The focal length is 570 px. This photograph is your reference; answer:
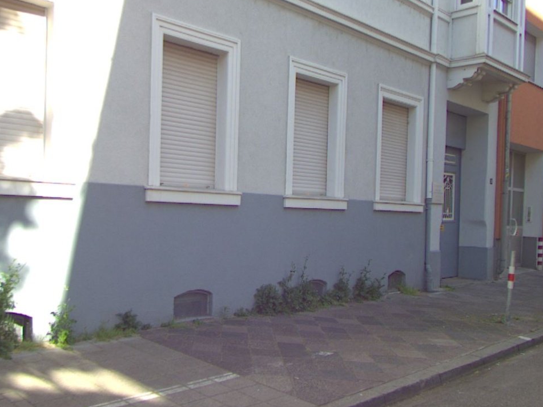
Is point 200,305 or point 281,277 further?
point 281,277

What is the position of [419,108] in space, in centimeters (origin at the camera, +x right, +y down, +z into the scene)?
(269, -170, 1119)

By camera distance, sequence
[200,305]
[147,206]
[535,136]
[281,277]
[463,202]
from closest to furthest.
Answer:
[147,206] < [200,305] < [281,277] < [463,202] < [535,136]

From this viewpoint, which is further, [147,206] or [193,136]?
[193,136]

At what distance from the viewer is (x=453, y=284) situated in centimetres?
1182

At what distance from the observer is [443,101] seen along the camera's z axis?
461 inches

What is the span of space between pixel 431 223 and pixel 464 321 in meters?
3.62

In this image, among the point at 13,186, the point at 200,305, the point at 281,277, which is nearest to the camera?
the point at 13,186

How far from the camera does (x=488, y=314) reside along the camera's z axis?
8.66 m

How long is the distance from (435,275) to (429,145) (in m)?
2.37

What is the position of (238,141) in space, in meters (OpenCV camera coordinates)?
(-0.45, -0.78, 7.47)

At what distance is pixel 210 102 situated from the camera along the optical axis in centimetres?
737

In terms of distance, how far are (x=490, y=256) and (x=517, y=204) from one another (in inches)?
130

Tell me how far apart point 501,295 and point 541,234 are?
6.12m

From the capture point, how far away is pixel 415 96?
36.2ft

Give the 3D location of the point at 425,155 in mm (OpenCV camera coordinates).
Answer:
(2845, -867, 11343)

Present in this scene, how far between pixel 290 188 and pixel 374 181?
2207mm

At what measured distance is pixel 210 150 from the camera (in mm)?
7346

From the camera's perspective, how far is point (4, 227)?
505 cm

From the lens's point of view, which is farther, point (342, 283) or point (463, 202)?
point (463, 202)

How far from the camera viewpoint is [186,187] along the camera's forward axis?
6701 millimetres

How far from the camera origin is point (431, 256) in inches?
449

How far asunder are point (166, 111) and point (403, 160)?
5.66m
